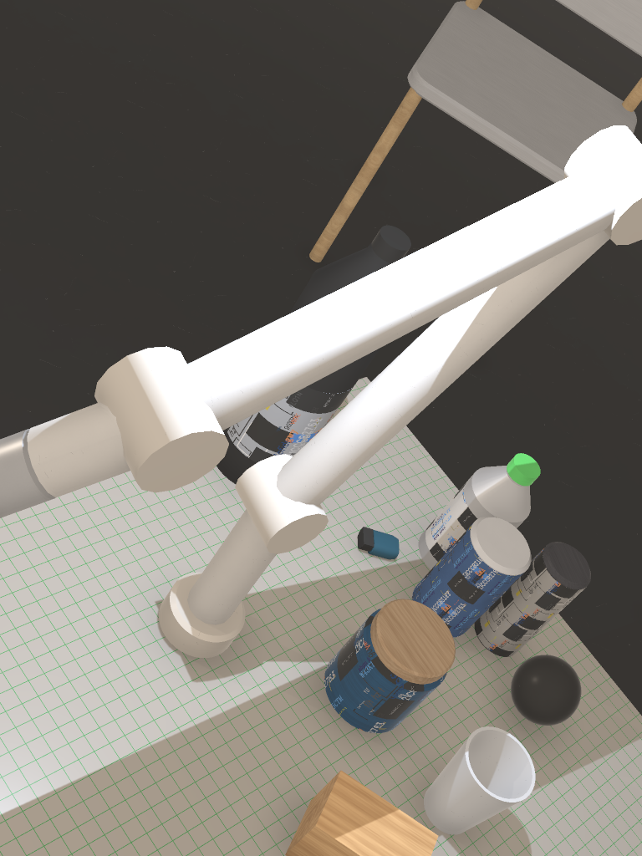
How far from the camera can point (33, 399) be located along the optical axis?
6.696 feet

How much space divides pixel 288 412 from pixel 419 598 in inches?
9.05

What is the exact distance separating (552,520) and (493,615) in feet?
3.921

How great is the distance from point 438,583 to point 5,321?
113.9cm

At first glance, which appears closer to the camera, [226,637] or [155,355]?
[155,355]

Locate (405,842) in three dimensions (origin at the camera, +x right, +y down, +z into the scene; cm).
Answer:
(6.8, 33.0, 102.5)

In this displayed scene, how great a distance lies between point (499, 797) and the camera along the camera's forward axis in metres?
1.053

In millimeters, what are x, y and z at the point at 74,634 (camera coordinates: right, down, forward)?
(-206, 173, 1078)

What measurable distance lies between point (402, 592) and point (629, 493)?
1413mm

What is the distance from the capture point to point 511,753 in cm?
110.5

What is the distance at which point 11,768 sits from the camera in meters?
0.978

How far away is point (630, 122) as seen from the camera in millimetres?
2585

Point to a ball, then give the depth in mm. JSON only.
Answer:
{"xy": [546, 690], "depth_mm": 1200}

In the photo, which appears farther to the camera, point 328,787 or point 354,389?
point 354,389

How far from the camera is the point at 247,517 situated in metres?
1.021

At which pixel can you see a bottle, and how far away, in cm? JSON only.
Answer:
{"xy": [481, 501], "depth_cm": 124.5}

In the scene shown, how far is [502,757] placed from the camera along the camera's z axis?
43.76 inches

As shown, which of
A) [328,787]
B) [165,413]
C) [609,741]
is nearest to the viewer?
[165,413]

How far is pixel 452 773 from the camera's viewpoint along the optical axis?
1.082 m
